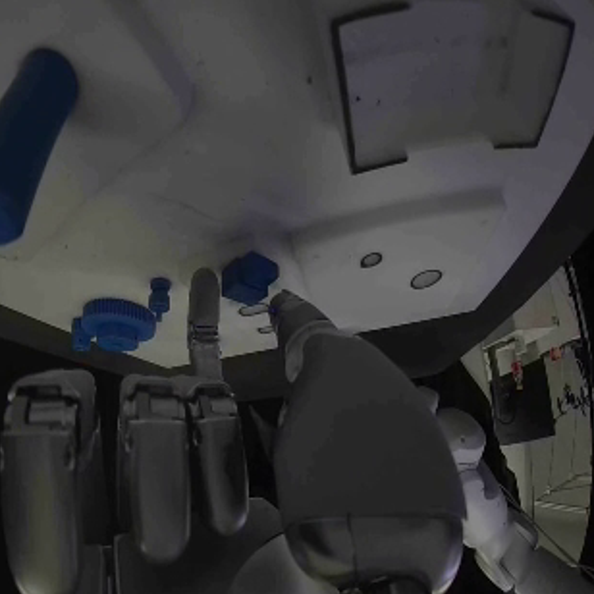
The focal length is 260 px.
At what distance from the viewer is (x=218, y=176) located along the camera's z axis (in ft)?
0.322

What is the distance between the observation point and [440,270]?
16.3 cm

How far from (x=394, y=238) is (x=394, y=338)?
0.679ft

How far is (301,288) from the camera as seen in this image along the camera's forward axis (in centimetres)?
17.7

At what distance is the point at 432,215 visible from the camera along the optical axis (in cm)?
12.0

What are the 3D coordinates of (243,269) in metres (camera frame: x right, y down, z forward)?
(-0.027, -0.012, 0.134)

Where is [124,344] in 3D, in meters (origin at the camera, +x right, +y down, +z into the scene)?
(-0.136, 0.027, 0.172)

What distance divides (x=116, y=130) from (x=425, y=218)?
12.9cm

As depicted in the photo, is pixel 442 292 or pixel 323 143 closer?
pixel 323 143

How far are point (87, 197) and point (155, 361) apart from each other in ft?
0.882

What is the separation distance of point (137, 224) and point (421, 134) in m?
0.120

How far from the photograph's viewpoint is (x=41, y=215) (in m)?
0.071

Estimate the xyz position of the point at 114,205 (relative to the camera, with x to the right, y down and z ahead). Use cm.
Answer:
(-7.8, -3.6, 9.5)

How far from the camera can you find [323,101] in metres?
0.080

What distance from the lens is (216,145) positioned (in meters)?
0.087

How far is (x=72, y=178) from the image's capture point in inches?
2.52

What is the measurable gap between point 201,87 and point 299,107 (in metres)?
0.032

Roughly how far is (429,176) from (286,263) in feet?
0.278

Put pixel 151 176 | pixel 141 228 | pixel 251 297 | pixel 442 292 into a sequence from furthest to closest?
pixel 442 292 > pixel 251 297 > pixel 141 228 > pixel 151 176

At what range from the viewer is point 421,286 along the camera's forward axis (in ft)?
0.589

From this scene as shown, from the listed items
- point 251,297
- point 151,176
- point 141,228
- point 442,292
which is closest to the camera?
point 151,176

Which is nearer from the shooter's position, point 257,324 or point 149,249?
point 149,249

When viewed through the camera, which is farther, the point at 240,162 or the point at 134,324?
the point at 134,324
